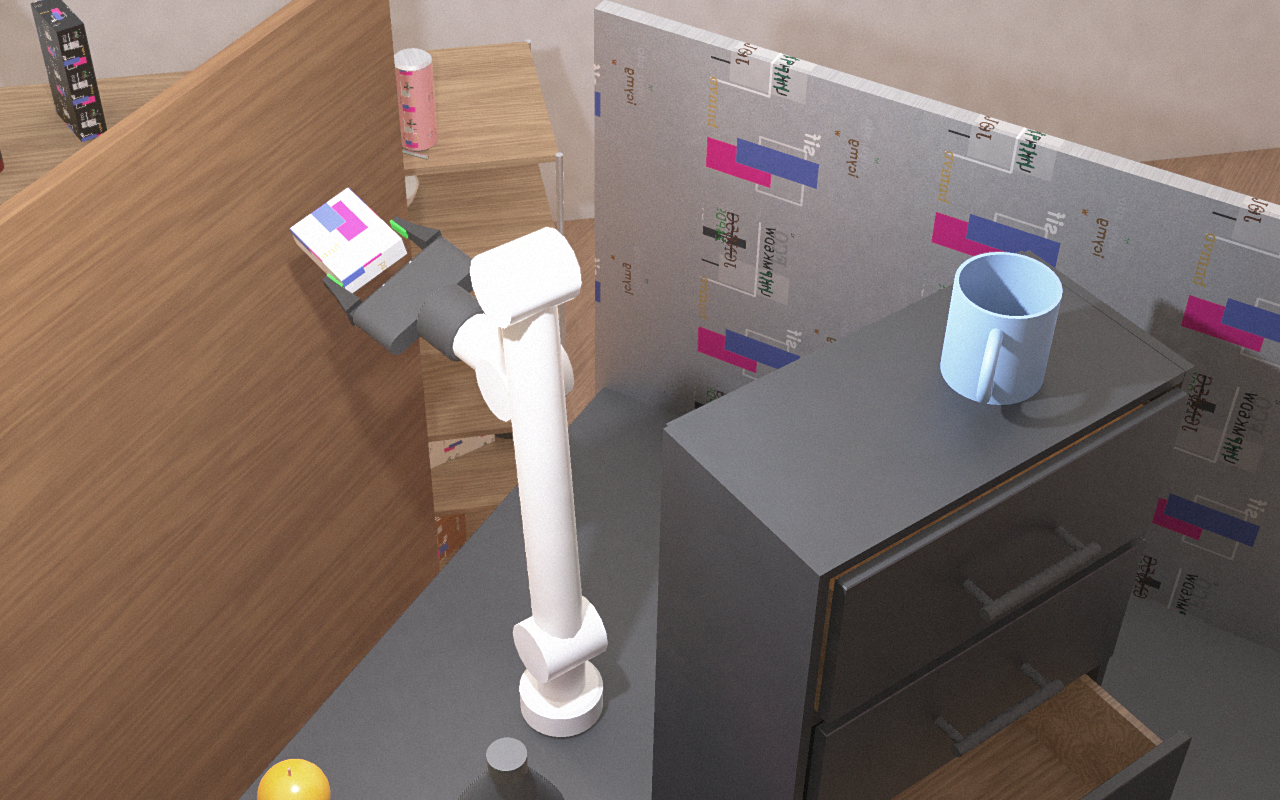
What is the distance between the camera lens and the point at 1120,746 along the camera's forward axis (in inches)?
63.12

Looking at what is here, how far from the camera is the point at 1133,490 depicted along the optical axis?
1409 millimetres

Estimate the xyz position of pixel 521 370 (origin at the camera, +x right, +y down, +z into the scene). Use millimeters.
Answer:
(-96, -24, 1461)

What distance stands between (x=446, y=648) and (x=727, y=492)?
0.610 meters

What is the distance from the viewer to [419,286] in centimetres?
166.9

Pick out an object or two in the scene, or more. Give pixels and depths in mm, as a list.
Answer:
- mug [994,341]: 1282 mm

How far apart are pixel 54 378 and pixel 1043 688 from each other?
3.022ft

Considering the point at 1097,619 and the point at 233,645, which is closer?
the point at 1097,619

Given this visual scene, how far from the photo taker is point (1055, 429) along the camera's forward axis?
1.322 meters

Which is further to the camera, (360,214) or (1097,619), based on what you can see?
(360,214)

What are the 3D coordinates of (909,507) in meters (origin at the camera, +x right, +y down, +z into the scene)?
(0.188, 0.075, 1.261)

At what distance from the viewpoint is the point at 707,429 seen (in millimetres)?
1317

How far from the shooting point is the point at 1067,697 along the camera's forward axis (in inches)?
64.59

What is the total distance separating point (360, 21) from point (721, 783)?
0.897 m

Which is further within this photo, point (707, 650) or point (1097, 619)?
point (1097, 619)

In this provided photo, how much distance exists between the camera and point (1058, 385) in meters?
1.358

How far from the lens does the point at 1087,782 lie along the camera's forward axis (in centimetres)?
166.7

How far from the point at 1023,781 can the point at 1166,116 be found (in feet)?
8.183
